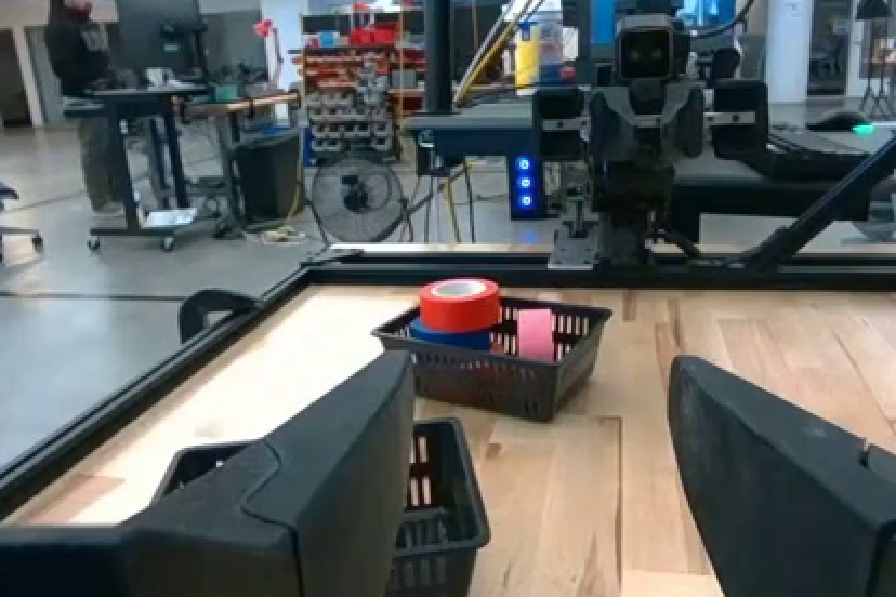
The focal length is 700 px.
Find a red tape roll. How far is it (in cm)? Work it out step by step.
Location: (459, 301)
Endpoints: (420, 304), (498, 304)
Size in pixels = 498 - 420 = 78 px
Real size ≈ 5.8 cm
Distance = focal length · real size / size in pixels = 700 · 5.8 / 78 = 52.1 cm
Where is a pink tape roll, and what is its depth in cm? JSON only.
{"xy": [537, 319], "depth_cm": 51.5}
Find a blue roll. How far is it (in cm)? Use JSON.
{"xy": [475, 340], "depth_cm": 51.9}
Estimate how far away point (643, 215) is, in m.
0.713
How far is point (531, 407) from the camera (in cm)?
48.2
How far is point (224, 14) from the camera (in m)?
4.418
